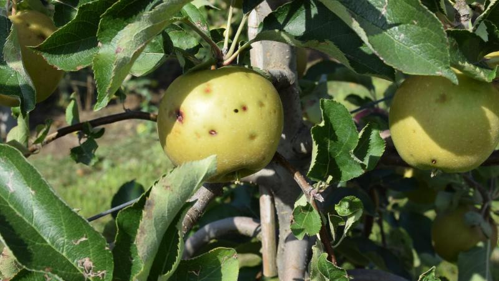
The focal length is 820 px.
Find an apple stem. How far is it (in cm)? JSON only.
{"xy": [236, 37], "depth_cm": 47.9}
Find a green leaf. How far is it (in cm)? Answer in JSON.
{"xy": [334, 145], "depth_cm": 47.0}
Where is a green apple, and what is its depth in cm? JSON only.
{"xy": [221, 120], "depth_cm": 44.1}
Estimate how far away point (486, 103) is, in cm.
45.7
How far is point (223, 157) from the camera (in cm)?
44.7
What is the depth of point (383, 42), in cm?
41.7
